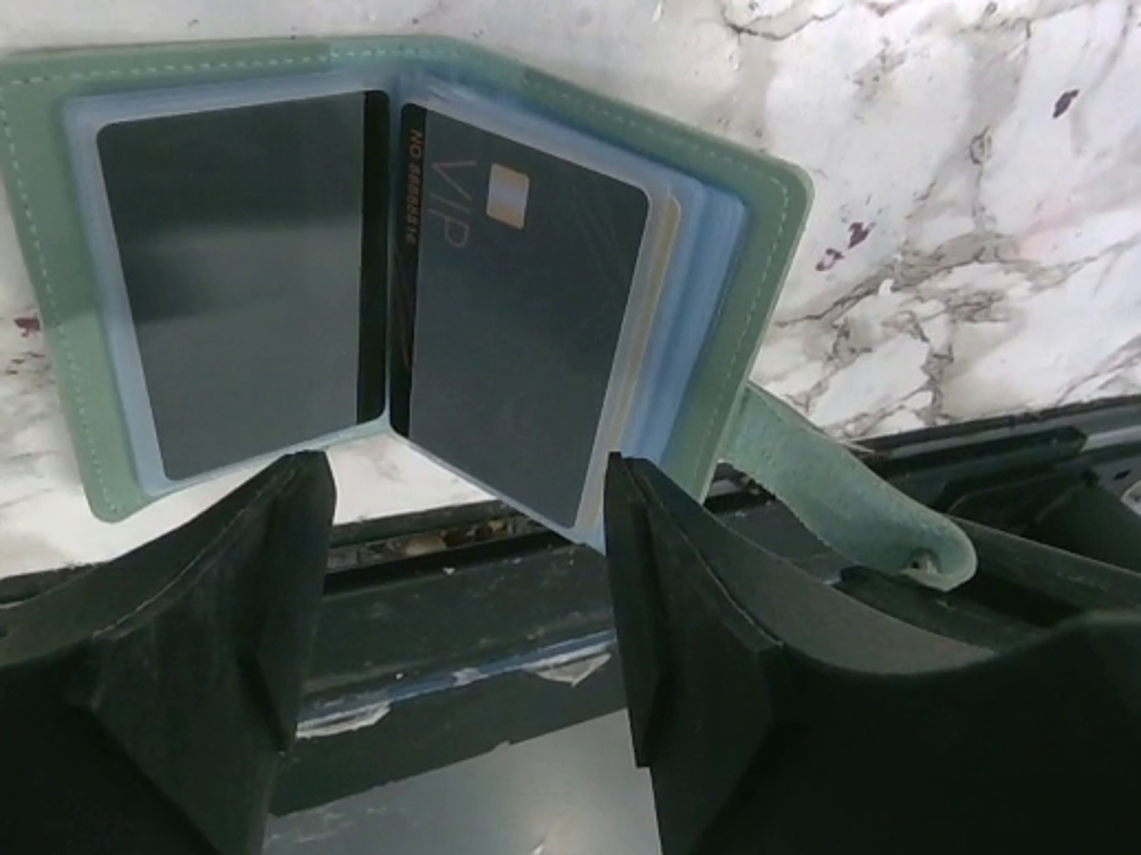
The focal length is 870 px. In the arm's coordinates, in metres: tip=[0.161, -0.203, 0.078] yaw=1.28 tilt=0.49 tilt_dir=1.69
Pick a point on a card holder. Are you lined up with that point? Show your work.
Card holder: pixel (34, 267)
Going straight down, the gripper lands at: (358, 300)
Error right in the picture ≈ -0.058 m
Error up in the picture ≈ 0.024 m
Picture right, in the arm's axes = (cos(yaw), sin(yaw)) = (cos(1.28), sin(1.28)) = (0.287, 0.958)
Picture up, in the arm's axes = (-sin(yaw), cos(yaw)) = (-0.958, 0.287)
Move = error right · picture right + error up · picture up = -0.058 · (0.287, 0.958) + 0.024 · (-0.958, 0.287) = (-0.040, -0.049) m
Goal = tip + move = (0.161, -0.203) + (-0.040, -0.049) = (0.121, -0.252) m
Length of the move = √((-0.040)² + (-0.049)²) = 0.063 m
Lined up (within 0.02 m)? 0.063 ≥ 0.02, so no
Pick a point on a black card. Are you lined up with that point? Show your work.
Black card: pixel (520, 344)
Going straight down, the gripper lands at: (358, 300)
Error right in the picture ≈ 0.023 m
Error up in the picture ≈ 0.002 m
Picture right, in the arm's axes = (cos(yaw), sin(yaw)) = (cos(1.28), sin(1.28)) = (0.287, 0.958)
Picture up, in the arm's axes = (-sin(yaw), cos(yaw)) = (-0.958, 0.287)
Move = error right · picture right + error up · picture up = 0.023 · (0.287, 0.958) + 0.002 · (-0.958, 0.287) = (0.005, 0.023) m
Goal = tip + move = (0.161, -0.203) + (0.005, 0.023) = (0.166, -0.180) m
Length of the move = √(0.005² + 0.023²) = 0.024 m
Lined up (within 0.02 m)? 0.024 ≥ 0.02, so no
